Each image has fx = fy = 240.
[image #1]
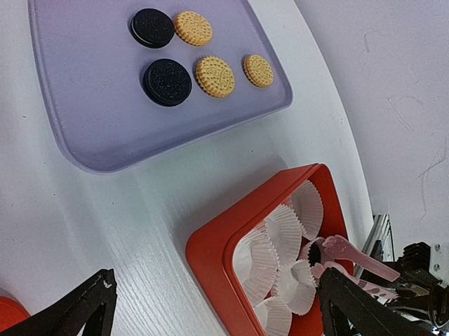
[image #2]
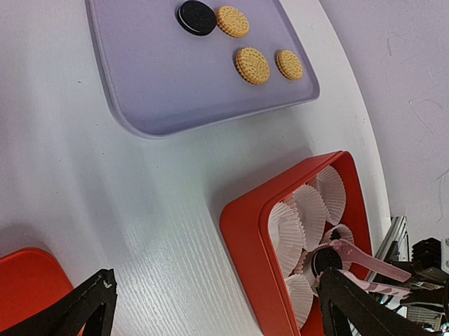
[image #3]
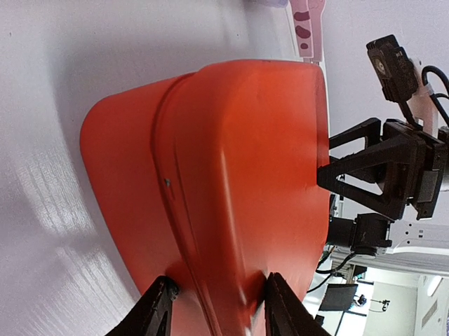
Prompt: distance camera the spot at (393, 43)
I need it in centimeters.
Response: 13.2 centimeters

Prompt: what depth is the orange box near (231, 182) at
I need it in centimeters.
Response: 6.5 centimeters

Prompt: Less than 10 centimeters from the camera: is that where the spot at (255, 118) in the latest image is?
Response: Yes

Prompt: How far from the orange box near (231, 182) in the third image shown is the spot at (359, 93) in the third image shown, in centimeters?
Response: 53.9 centimeters

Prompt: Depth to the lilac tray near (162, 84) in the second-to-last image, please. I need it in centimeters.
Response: 20.3 centimeters

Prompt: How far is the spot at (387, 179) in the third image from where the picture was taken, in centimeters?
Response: 15.4 centimeters

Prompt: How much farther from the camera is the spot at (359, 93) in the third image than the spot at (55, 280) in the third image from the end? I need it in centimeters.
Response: 33.7 centimeters

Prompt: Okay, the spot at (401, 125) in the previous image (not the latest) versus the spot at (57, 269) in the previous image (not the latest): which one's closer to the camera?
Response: The spot at (57, 269) in the previous image (not the latest)

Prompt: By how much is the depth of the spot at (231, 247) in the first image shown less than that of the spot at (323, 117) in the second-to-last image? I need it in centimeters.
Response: 19.1 centimeters

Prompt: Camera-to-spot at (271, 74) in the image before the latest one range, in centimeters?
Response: 29.2 centimeters

